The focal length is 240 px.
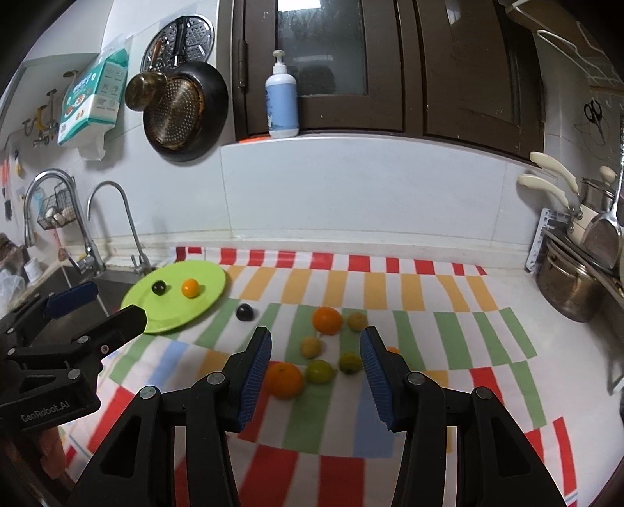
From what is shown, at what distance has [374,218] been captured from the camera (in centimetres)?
45.9

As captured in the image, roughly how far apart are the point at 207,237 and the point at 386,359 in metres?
0.531

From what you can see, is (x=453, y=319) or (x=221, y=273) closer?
(x=453, y=319)

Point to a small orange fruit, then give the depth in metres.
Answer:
(190, 288), 0.378 metres

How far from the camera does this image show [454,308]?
1.148 ft

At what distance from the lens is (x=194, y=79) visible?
0.980 ft

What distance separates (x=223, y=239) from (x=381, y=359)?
494mm

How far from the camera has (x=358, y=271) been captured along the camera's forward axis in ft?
1.508

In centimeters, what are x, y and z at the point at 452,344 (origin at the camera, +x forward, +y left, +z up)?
(28.7, -19.2, -10.6)

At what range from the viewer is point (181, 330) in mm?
326

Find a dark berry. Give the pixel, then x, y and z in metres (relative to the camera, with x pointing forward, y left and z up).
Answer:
(159, 288), at (0.389, 0.299, -0.037)

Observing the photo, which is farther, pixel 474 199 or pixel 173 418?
pixel 474 199

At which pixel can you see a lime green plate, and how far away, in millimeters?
(211, 281), 425 millimeters

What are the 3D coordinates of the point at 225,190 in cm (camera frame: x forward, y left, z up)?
(46.5, 19.1, 16.5)

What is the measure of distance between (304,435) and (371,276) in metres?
0.311

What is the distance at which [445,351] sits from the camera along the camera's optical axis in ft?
0.907

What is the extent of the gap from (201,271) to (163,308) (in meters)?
0.116

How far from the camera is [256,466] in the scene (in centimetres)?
16.5

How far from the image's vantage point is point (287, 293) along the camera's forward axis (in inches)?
16.02
